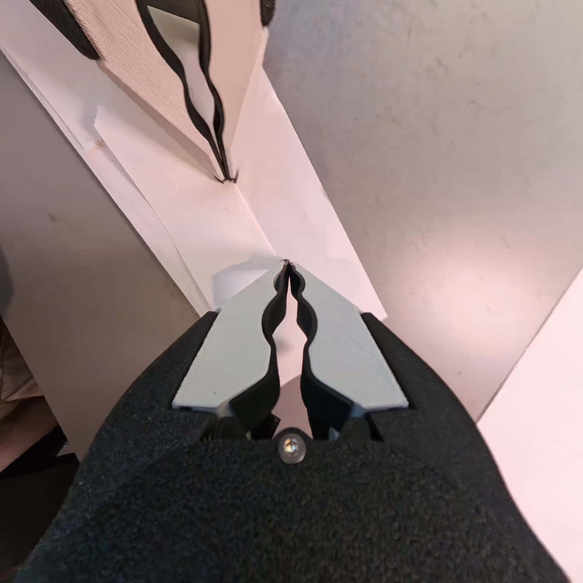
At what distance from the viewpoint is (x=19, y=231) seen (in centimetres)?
13.5

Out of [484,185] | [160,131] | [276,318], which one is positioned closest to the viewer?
[276,318]

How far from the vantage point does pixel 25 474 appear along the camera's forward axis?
0.765 feet

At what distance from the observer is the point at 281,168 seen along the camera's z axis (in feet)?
0.476

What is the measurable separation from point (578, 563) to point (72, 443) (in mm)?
501

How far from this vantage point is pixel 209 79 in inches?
3.70

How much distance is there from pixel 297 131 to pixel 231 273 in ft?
0.302

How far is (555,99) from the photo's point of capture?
15.5 centimetres

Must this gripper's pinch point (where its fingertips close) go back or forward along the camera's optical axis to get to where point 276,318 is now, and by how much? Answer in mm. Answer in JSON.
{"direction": "back", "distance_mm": 48}

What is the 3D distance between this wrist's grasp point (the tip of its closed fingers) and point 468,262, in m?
0.127

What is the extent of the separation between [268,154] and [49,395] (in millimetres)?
204

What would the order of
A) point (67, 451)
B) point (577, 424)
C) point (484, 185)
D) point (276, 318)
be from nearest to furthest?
point (276, 318) < point (484, 185) < point (577, 424) < point (67, 451)

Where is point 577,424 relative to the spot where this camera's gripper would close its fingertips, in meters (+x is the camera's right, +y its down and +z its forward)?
(0.255, 0.133, 0.066)

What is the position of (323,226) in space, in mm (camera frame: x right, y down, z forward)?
(20, -41, 155)

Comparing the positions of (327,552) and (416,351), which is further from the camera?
(416,351)

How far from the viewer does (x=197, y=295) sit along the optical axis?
155 millimetres

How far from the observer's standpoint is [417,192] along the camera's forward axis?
0.518ft

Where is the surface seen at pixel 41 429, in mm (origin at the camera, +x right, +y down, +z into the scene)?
(-229, 126, 224)

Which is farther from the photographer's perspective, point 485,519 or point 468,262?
point 468,262

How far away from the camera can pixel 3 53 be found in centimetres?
11.8

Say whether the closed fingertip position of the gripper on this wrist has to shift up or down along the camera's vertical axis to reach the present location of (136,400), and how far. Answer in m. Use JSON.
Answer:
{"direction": "down", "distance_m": 0.043}

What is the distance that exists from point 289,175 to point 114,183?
0.098m

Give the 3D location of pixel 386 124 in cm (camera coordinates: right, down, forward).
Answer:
(5.7, -10.1, 14.7)

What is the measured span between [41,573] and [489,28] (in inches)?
10.70

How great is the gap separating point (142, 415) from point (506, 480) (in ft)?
1.039

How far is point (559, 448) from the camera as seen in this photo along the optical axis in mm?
222

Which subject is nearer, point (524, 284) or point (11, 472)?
point (524, 284)
